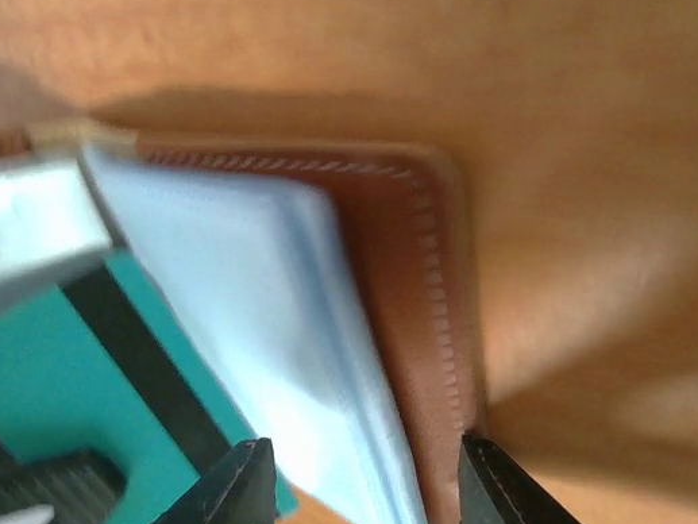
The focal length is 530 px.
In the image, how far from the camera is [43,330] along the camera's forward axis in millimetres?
127

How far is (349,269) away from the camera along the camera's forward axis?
80 mm

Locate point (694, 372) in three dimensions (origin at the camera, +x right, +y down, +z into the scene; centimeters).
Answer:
(4.2, 1.3, 6.2)

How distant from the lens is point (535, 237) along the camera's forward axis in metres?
0.065

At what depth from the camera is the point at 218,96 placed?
0.280 feet

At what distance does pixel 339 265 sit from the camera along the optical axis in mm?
79

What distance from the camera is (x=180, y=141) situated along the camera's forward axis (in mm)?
97

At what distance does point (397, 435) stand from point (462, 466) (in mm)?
12

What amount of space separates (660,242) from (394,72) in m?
0.036

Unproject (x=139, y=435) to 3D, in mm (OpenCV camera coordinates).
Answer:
(-54, 45, 137)

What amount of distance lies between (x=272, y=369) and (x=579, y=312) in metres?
0.060

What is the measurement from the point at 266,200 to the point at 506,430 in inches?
2.17

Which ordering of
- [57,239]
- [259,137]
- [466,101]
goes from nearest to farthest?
[466,101]
[259,137]
[57,239]

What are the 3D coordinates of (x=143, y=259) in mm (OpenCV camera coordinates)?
(-46, 0, 121)

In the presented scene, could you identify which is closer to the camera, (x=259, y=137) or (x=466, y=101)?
(x=466, y=101)

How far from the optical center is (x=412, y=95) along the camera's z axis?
0.064 m

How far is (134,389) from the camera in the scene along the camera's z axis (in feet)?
0.442

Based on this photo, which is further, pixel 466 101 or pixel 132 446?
pixel 132 446

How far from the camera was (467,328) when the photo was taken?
0.079 meters

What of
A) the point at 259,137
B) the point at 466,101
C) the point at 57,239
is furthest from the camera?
the point at 57,239

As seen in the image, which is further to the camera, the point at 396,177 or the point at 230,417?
the point at 230,417

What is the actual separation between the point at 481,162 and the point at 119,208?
0.079 meters

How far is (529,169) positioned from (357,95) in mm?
24
